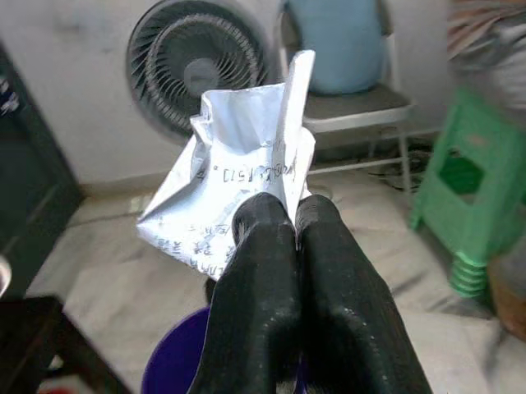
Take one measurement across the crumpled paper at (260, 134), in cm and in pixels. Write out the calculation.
Physical size ~ 8.0 cm
Edge pixels: (193, 267), (304, 50)
Size in the image = sqrt((304 - 193)**2 + (267 - 50)**2) = 244 px
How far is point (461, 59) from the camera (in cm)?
73.1
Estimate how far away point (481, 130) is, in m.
0.82
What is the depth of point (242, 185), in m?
0.12
